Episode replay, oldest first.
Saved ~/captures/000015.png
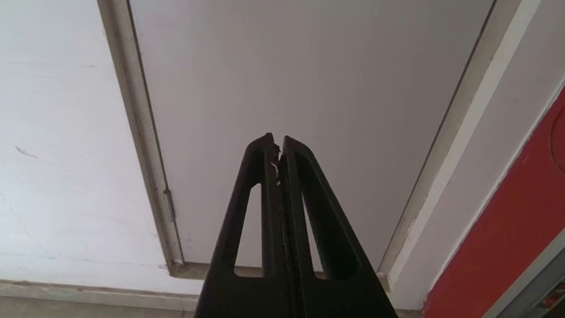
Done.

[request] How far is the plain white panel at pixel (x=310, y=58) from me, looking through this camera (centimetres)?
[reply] 65.8
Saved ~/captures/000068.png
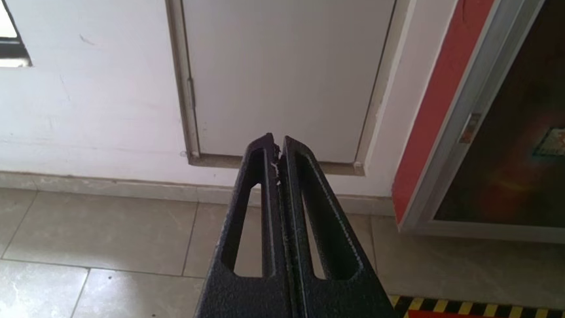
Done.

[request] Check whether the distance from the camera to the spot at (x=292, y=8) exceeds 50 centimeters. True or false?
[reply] True
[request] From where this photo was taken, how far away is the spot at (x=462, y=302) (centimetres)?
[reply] 128.4
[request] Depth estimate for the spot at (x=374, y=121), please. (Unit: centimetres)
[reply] 124.4
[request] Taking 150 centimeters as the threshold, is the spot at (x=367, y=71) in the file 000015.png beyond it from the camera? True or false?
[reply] False
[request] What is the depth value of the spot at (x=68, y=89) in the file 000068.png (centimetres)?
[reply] 116.7
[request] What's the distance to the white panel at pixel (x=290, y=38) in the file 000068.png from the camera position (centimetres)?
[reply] 107.8
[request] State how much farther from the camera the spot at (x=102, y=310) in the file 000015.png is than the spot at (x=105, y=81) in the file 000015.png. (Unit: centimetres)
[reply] 51.9
